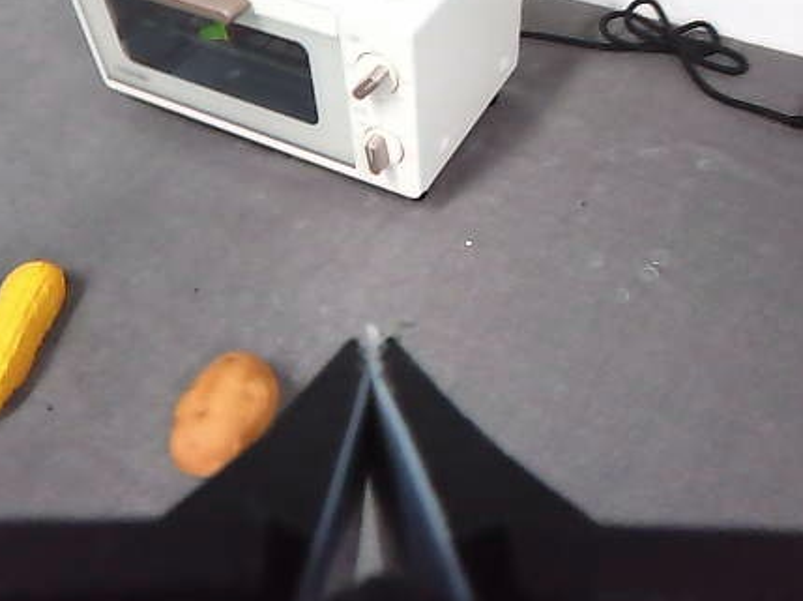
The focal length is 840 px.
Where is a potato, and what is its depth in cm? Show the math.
Location: (223, 409)
Edges: (172, 462), (270, 364)
Apparent span = sqrt((270 - 172)**2 + (462 - 364)**2) = 139 px
Real span ~ 9.0 cm
Distance from the camera = focal length * real span / apparent span = 840 * 9.0 / 139 = 54.4 cm
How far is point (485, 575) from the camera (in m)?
0.065
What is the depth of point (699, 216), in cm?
71.4
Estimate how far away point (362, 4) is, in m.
0.607
